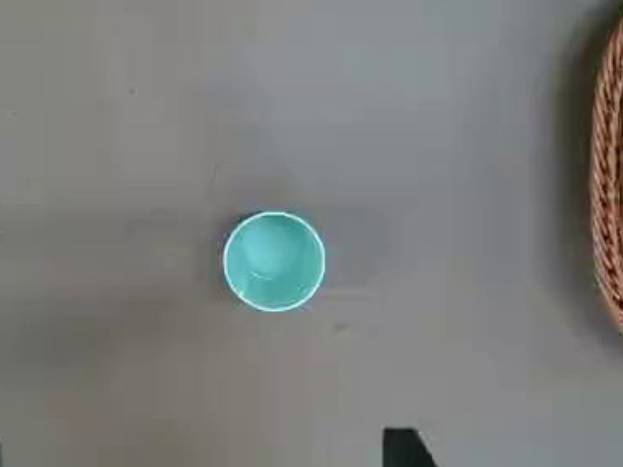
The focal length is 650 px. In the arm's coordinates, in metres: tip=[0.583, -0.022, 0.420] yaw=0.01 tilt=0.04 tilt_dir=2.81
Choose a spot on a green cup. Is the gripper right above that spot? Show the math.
Green cup: pixel (273, 253)
Spot straight below the gripper: (243, 222)
Offset right in the image ≈ 0.026 m
Offset up in the image ≈ -0.027 m
Image right, in the arm's axes = (cos(yaw), sin(yaw)) = (cos(0.01), sin(0.01)) = (1.000, 0.010)
Image up, in the arm's axes = (-sin(yaw), cos(yaw)) = (-0.010, 1.000)
Move = offset right × image right + offset up × image up = 0.026 × (1.000, 0.010) + (-0.027) × (-0.010, 1.000) = (0.026, -0.027) m
Target = tip + move = (0.583, -0.022) + (0.026, -0.027) = (0.609, -0.049) m
Distance to move = √(0.026² + (-0.027)²) = 0.037 m
Lined up (within 0.02 m)? 0.037 ≥ 0.02, so no
